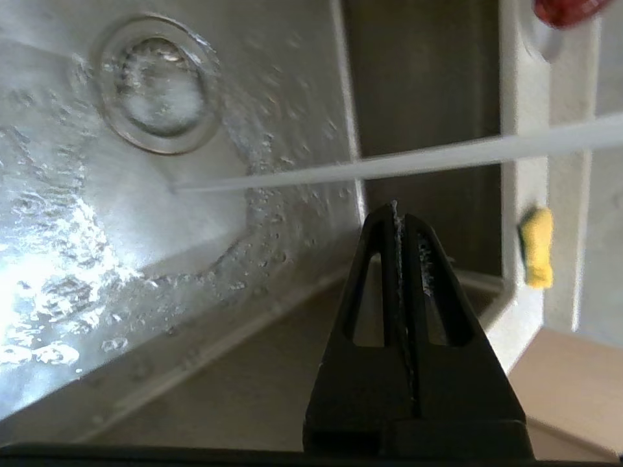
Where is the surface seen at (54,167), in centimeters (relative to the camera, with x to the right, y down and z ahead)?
(-21.3, -5.5, 37.7)

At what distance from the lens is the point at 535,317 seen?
21.68 inches

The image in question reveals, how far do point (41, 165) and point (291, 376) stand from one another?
0.948 ft

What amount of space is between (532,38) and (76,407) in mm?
568

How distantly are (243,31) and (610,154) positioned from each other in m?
0.448

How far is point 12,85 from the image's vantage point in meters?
0.351

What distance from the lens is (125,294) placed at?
16.72 inches

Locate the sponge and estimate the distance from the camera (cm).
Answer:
(536,247), 47.7 cm

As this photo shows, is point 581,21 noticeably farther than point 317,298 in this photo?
No

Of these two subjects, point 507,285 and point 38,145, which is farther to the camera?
point 507,285

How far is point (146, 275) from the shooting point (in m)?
0.437

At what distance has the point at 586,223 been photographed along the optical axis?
518 millimetres

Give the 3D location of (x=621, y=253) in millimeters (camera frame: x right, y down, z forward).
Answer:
(392, 25, 499)

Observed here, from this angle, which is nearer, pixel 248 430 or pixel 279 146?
pixel 248 430

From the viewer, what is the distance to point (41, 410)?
38.3cm

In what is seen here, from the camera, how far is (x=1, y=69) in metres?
0.345

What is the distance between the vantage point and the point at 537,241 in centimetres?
47.8

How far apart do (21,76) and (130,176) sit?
0.356 ft
